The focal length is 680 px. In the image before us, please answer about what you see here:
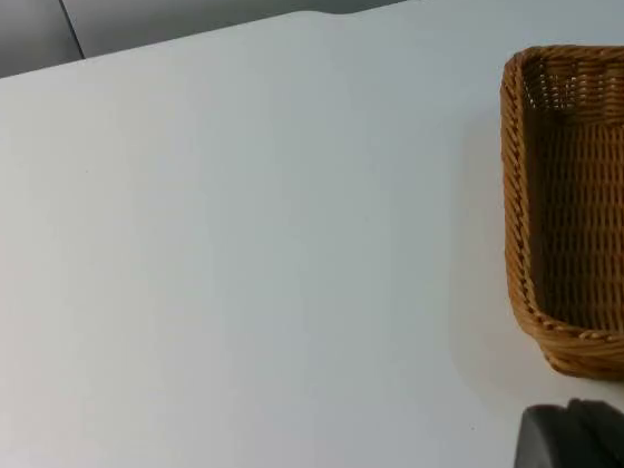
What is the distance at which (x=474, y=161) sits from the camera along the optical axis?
0.570 metres

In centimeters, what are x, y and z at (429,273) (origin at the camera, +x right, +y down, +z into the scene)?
(8.6, 2.9, 49.9)

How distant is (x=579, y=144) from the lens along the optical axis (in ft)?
1.843

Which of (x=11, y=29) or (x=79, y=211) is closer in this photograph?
(x=79, y=211)

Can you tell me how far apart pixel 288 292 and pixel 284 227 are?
65 mm

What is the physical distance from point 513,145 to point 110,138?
1.193 feet

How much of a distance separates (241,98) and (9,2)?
285 mm

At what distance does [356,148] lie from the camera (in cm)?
59.9

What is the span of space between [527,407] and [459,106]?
0.979 feet

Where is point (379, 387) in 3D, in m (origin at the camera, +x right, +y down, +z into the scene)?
(0.044, 0.100, 0.442)

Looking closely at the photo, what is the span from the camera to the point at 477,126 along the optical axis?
599mm

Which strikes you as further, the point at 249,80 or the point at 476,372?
the point at 249,80

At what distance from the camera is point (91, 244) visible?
55.5 cm

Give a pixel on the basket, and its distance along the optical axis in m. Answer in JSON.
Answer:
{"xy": [587, 211], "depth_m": 0.514}

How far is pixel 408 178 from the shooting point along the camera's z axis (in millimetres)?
567

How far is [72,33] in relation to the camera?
2.532ft

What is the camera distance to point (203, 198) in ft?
1.895
